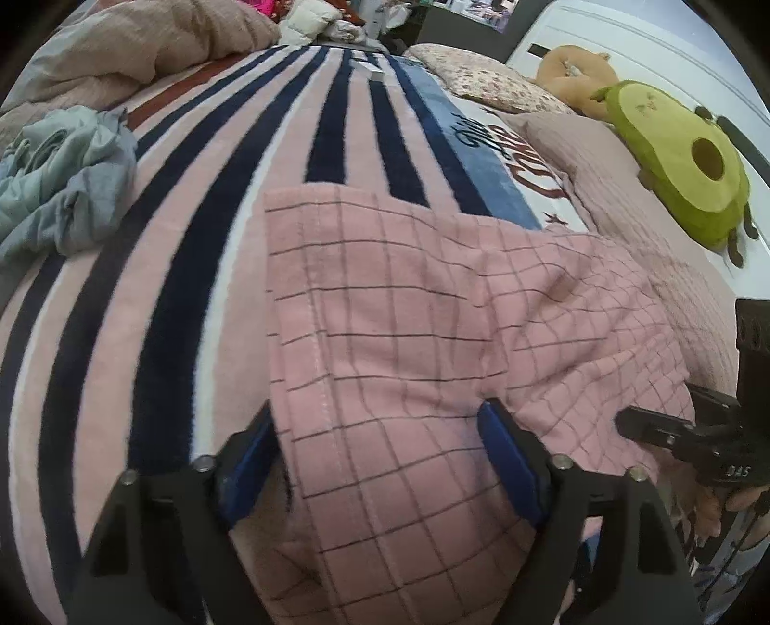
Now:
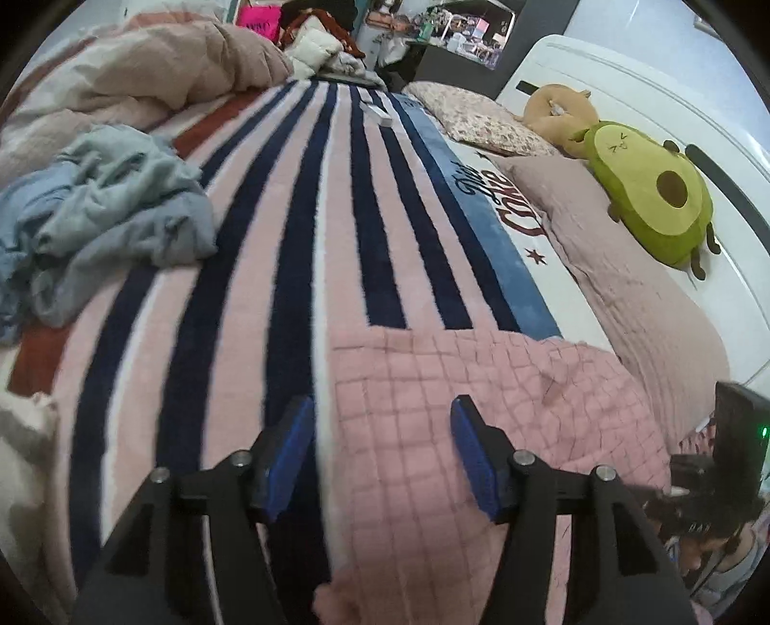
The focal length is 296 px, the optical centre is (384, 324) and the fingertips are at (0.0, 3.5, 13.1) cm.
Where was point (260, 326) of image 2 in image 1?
[141, 324]
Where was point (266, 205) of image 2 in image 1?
[198, 165]
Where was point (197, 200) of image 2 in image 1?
[100, 170]
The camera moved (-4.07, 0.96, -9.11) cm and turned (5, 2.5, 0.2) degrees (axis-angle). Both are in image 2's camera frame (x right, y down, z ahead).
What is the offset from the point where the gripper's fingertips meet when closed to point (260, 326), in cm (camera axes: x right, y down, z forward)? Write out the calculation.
In image 1: (141, 324)
Lens distortion: too large to triangulate
Depth by eye ≈ 19.7 cm
Right of the camera ≈ -8.8 cm
Down from the camera ≈ 0.1 cm
Offset = (right, down, depth) - fingertips = (-8.8, 0.1, 19.7) - (0.0, 3.5, 13.1) = (-8.8, -3.4, 6.6) cm
Would closing now pinch that exact spot? no
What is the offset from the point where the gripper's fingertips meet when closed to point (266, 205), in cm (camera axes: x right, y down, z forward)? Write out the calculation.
In image 1: (198, 165)
Lens distortion: too large to triangulate
Depth by eye ≈ 28.5 cm
Right of the camera ≈ -12.8 cm
Down from the camera ≈ -13.0 cm
Offset = (right, down, depth) - fingertips = (-12.8, -13.0, 28.5) - (0.0, 3.5, 13.1) = (-12.8, -16.5, 15.4) cm
Would closing now pinch that exact spot? no
